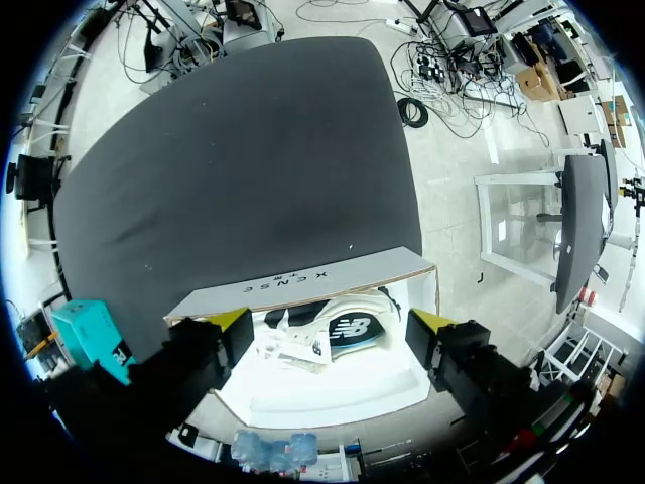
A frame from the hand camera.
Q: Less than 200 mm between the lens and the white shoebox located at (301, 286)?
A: No
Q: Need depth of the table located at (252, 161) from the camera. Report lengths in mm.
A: Along the camera's viewing axis, the table located at (252, 161) is 291 mm out.
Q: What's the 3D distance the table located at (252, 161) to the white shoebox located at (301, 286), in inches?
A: Measured point to point, the table located at (252, 161) and the white shoebox located at (301, 286) are 7.7 in apart.
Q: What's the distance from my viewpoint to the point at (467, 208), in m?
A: The estimated depth of the point at (467, 208) from the camera is 1.120 m.
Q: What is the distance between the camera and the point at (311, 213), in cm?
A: The point at (311, 213) is at a depth of 31.0 cm.
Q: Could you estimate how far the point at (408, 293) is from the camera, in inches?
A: The camera is separated from the point at (408, 293) by 12.9 in.
